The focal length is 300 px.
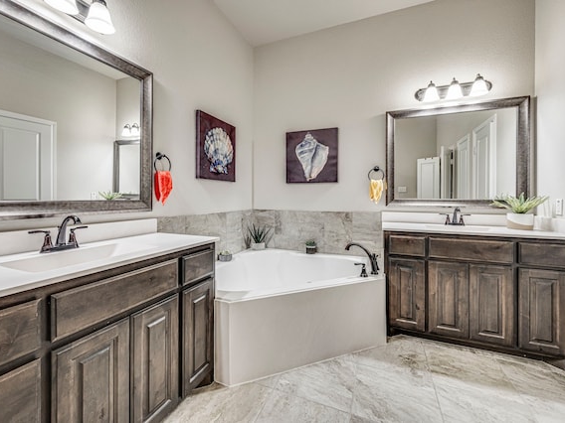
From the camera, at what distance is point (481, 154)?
273 cm

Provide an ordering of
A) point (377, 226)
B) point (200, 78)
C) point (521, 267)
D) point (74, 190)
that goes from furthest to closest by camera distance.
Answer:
point (377, 226) > point (200, 78) > point (521, 267) > point (74, 190)

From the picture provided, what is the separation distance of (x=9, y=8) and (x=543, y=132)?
353 centimetres

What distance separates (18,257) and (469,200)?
127 inches

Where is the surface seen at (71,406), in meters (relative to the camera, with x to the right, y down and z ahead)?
(-0.74, 0.68, 1.01)

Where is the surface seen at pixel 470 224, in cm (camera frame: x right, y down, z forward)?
(170, 12, 274)

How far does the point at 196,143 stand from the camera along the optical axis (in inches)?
98.1

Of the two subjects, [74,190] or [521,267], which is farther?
[521,267]

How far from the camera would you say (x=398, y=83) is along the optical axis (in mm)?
2957

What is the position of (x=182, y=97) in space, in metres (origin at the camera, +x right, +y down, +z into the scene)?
(-0.81, -0.92, 2.35)

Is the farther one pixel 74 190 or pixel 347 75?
pixel 347 75

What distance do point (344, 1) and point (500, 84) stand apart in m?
1.59

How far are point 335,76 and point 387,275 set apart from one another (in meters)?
2.11

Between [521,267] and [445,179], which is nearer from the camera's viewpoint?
[521,267]

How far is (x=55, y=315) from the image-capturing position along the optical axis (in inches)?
37.5

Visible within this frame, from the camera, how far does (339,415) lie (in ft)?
5.31

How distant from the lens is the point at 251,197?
3480 mm

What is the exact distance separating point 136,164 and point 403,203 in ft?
7.84

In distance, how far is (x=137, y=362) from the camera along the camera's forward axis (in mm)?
1284

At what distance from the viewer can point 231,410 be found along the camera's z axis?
1.64 metres

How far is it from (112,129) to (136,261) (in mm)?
971

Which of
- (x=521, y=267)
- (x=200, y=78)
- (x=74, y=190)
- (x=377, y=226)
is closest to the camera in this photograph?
(x=74, y=190)

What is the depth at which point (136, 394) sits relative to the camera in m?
1.28
